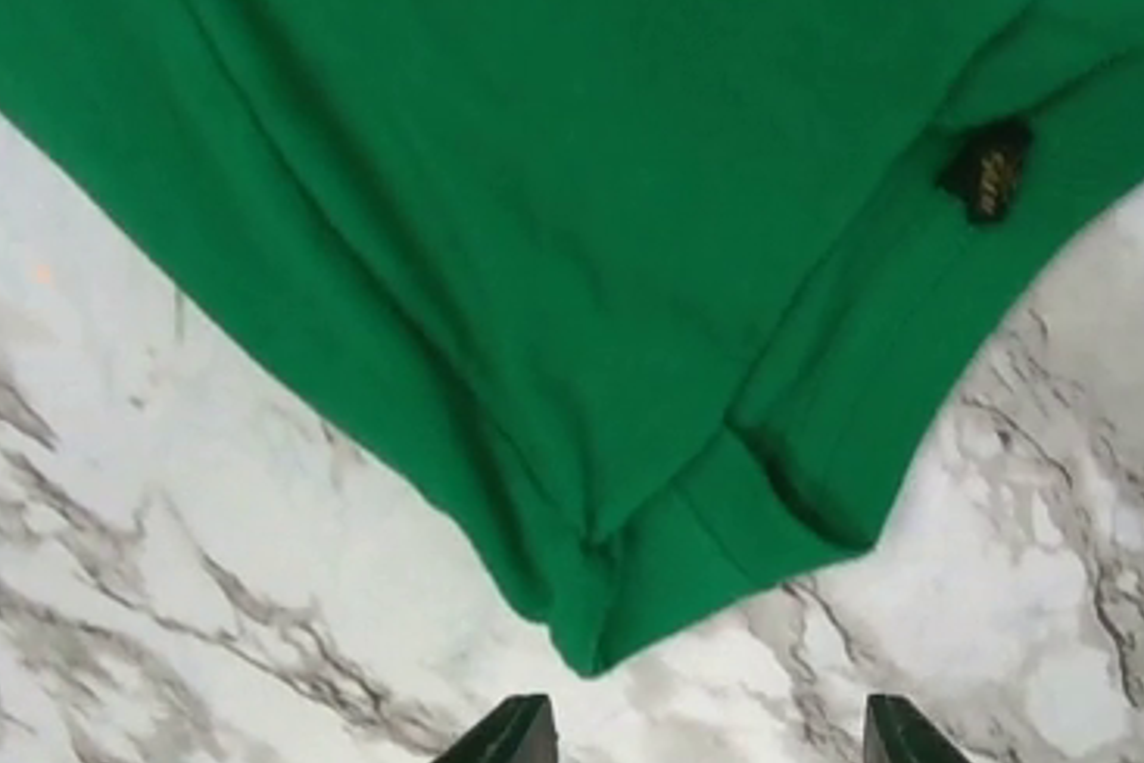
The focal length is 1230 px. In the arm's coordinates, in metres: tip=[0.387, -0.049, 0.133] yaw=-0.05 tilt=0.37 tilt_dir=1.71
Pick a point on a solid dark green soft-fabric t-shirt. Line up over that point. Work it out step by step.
Solid dark green soft-fabric t-shirt: at (618, 154)
Spot straight below the gripper: (764, 393)
Error right in the picture ≈ -0.026 m
Error up in the picture ≈ 0.047 m
Picture right, in the arm's axes = (cos(yaw), sin(yaw)) = (cos(-0.05), sin(-0.05)) = (0.999, -0.050)
Picture up, in the arm's axes = (-sin(yaw), cos(yaw)) = (0.050, 0.999)
Move = error right × picture right + error up × picture up = -0.026 × (0.999, -0.050) + 0.047 × (0.050, 0.999) = (-0.024, 0.048) m
Goal = tip + move = (0.387, -0.049) + (-0.024, 0.048) = (0.363, -0.001) m
Distance to move = √((-0.024)² + 0.048²) = 0.054 m
Lined up to begin with (within 0.02 m)? 0.054 ≥ 0.02, so no
